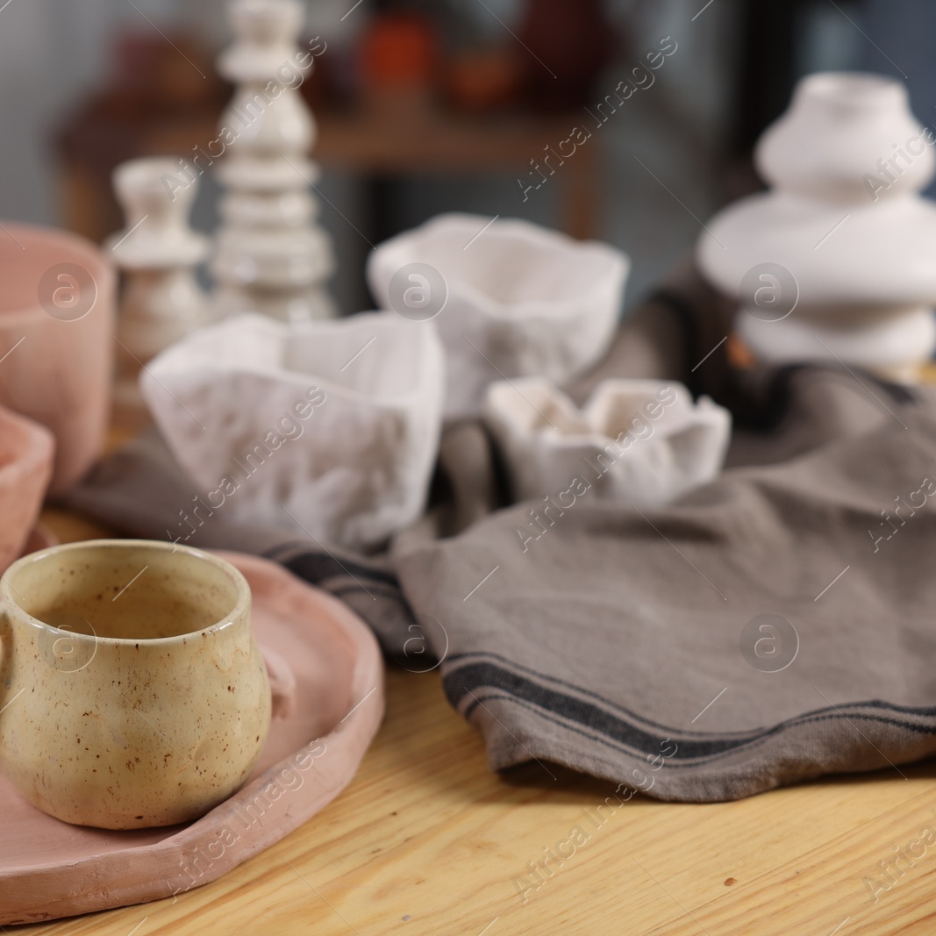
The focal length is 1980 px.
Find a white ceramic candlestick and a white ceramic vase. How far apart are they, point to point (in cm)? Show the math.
White ceramic candlestick: at (153, 273), depth ≈ 99.2 cm
White ceramic vase: at (303, 423), depth ≈ 79.7 cm
Difference in the image plane ≈ 10.5 cm
Depth difference = 99.2 - 79.7 = 19.5 cm
Total distance = sqrt(difference in the image plane^2 + depth difference^2) = sqrt(10.5^2 + 19.5^2) = 22.1 cm
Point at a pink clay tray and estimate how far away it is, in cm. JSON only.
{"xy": [9, 856], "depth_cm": 65.3}
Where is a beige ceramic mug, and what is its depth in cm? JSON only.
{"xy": [113, 681], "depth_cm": 64.2}
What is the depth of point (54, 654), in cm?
64.5
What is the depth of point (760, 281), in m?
0.950
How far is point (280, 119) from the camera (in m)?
1.003
